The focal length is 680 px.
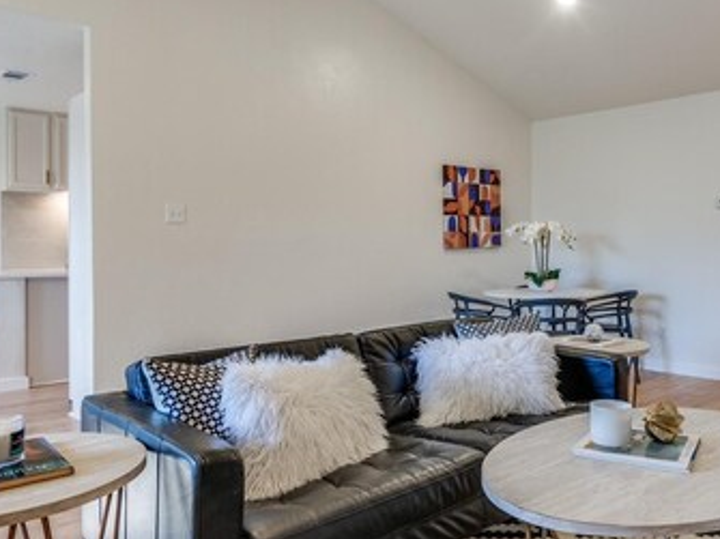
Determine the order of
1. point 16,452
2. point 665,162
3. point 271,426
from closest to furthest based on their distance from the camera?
point 16,452
point 271,426
point 665,162

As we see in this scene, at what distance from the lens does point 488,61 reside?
5342 mm

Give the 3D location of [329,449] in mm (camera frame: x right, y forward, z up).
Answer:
(-86, 2230, -585)

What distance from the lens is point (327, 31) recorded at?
4.61 m

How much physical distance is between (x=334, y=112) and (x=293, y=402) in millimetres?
2875

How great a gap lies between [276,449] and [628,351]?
174cm

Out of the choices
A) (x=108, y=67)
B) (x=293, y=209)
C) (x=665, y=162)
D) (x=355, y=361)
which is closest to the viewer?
(x=355, y=361)

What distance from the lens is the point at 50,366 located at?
19.0ft

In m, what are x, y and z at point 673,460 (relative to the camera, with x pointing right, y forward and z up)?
(0.84, 1.70, -0.51)

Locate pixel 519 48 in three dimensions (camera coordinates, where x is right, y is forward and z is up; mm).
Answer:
(1231, 5055, 1698)

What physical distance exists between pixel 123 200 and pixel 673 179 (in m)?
4.10

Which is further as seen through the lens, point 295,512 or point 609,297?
point 609,297

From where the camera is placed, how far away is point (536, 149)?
6.25 metres

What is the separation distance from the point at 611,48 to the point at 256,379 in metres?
3.88

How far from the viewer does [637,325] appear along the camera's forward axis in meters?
5.58

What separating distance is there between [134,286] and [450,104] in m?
2.89

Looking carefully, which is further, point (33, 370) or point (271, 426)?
point (33, 370)

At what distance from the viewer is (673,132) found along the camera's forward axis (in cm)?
524

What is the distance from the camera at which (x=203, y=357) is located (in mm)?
2627

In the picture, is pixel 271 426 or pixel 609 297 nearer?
pixel 271 426

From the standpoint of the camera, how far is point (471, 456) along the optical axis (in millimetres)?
2316

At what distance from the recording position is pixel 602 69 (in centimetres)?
506

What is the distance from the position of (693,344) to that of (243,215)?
12.0 ft
